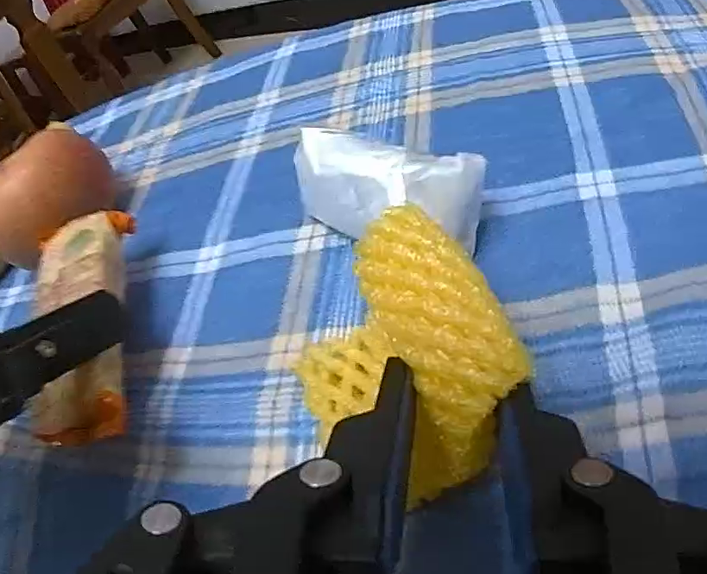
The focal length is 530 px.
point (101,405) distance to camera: 15cm
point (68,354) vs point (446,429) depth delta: 3cm
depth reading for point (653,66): 19cm
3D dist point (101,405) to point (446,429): 11cm
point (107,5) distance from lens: 132cm
